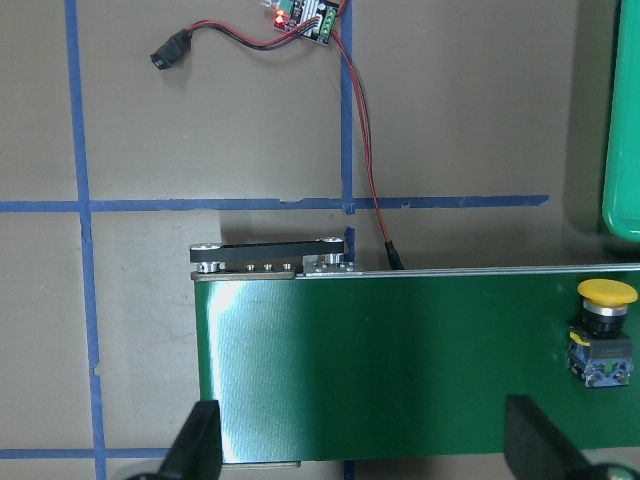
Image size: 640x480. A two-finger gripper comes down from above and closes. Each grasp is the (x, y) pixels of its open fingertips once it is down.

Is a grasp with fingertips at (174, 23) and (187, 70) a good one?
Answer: Yes

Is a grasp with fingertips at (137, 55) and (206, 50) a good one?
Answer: Yes

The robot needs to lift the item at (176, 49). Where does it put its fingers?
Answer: [[160, 36], [191, 67]]

